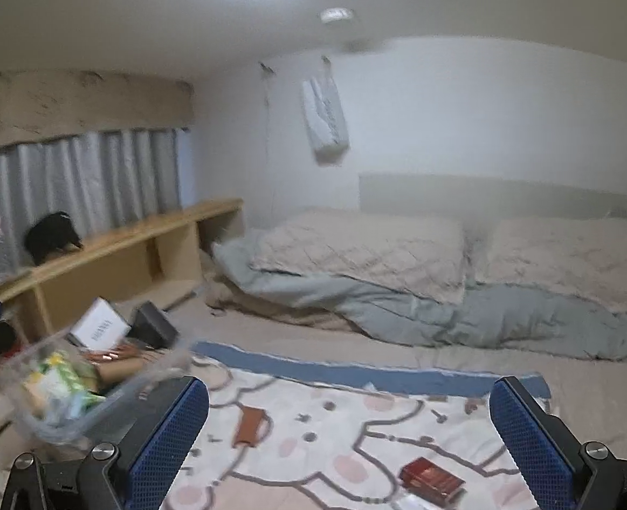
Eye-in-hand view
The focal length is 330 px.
Prompt: depth from camera for the spot at (508, 74)
Give it in feet.
Response: 3.2

Prompt: Not the pixel distance, the real one: how far is the spot at (257, 225) from the spot at (130, 284) in feet?
Response: 2.1

Prompt: Who is nearer to the camera, the spot at (453, 122) or the spot at (257, 225)?
Response: spot at (453, 122)

Prompt: What margin of depth does the spot at (229, 168) have over the spot at (426, 137) in feet?
Response: 1.2

Prompt: Find the depth of the spot at (121, 161). Give it in feet.
Response: 3.9

